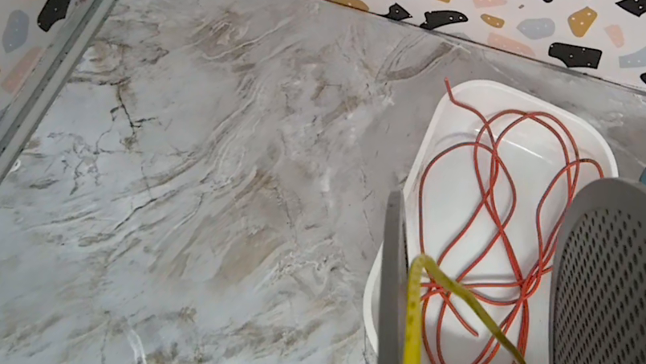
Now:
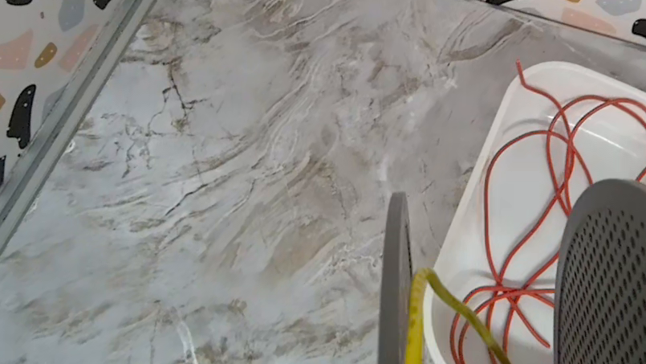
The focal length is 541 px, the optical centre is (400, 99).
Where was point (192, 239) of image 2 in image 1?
[142, 251]
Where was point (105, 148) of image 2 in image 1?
[52, 166]
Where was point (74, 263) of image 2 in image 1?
[20, 278]
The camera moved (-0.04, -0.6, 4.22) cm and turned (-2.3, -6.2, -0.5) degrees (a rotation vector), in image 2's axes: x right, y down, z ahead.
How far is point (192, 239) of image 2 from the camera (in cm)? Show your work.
Same point in image 1: (142, 251)
Lens distortion: small, but non-square pixels can throw off triangulation
Estimated depth ≈ 42.4 cm
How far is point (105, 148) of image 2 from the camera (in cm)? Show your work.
Same point in image 1: (52, 166)
Lens distortion: small
Corrected for the turn = (52, 166) rotated by (2.3, 6.2, 0.5) degrees = (130, 138)
Disparity in x = 130 − 105 = 25 px
Pixels from centre = 130 − 400 = -270 px
Depth = (focal length × move right − pixels from centre × move ahead) ÷ disparity = (541 × (-0.04) − (-270) × 4.22) ÷ 25 = (-21.64 − (-1139.4)) ÷ 25 = 1117.76 ÷ 25 = 44.7 cm
